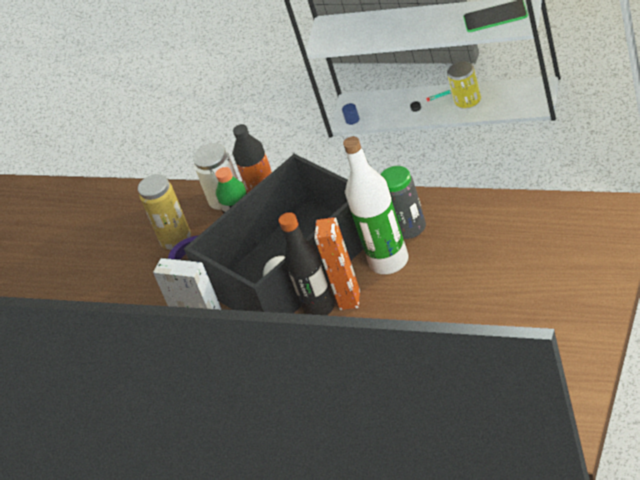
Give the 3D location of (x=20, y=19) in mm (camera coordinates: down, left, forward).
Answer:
(-696, 946, 5711)

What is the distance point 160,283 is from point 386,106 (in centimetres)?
173.3

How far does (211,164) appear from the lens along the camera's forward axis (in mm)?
3541

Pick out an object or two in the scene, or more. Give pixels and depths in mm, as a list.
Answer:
- box [337, 263]: 3258 mm
- jar [404, 200]: 3360 mm

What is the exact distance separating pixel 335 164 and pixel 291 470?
1.86 m

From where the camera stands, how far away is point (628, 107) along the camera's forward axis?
4707mm

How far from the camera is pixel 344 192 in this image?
344.2cm

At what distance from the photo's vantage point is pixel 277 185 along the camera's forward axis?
11.474 feet

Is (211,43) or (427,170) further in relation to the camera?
(211,43)

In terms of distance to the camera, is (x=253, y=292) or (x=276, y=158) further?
(x=276, y=158)

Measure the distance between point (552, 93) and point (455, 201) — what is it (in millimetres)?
1411

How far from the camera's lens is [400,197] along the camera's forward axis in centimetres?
335.3

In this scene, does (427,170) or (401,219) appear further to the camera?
(427,170)

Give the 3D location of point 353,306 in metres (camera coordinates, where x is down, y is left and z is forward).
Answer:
(0.123, -0.062, 3.335)

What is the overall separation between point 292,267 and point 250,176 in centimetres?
35.4

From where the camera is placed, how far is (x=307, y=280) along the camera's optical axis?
327.4 cm

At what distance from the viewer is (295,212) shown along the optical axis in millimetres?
3563

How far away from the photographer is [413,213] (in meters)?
3.39
